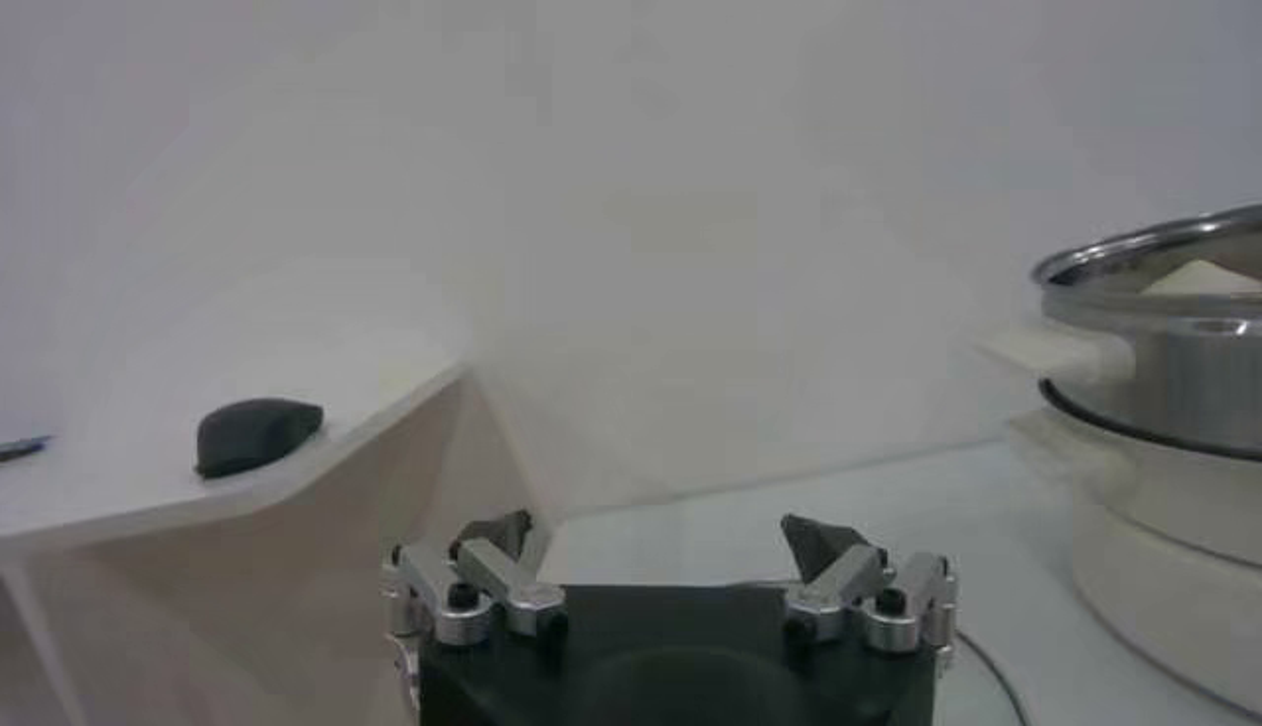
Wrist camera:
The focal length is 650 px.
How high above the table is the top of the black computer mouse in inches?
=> 9.9 inches
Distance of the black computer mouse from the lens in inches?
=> 17.3 inches
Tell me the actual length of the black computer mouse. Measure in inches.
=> 3.5 inches
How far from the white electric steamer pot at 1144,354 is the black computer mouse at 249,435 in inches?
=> 20.8 inches
